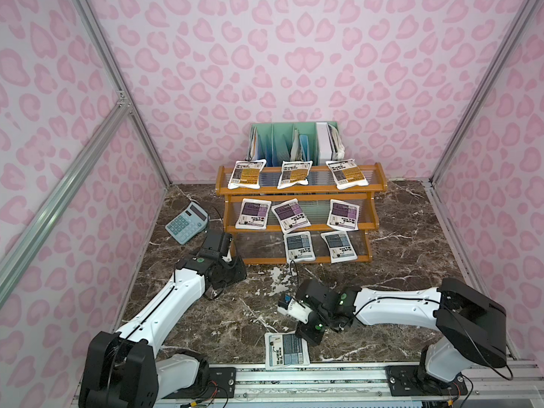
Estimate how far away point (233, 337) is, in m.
0.831
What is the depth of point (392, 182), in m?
1.240
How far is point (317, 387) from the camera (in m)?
0.749
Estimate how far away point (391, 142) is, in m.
1.133
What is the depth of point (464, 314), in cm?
50.4
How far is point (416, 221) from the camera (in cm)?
109.9
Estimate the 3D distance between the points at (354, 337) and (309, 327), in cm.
18.5
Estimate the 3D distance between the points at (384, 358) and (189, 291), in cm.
59.2
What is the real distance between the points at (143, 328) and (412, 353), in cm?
72.1
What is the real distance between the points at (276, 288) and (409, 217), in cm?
59.6
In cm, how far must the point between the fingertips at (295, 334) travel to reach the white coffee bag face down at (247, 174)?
48.9
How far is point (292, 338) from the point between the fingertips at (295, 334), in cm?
1.4
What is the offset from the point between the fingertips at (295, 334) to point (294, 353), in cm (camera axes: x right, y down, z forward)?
-0.4, 3.8, -2.8
